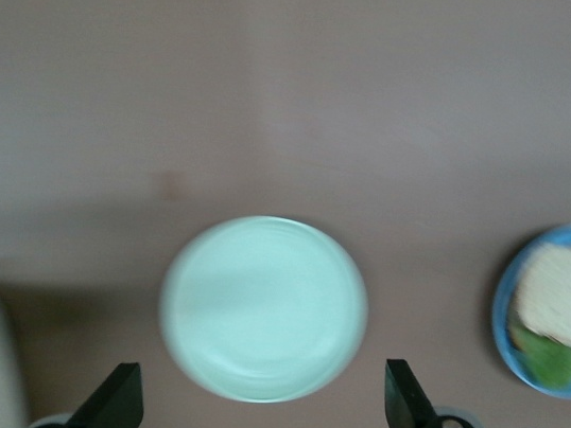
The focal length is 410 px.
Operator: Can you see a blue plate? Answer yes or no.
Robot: yes
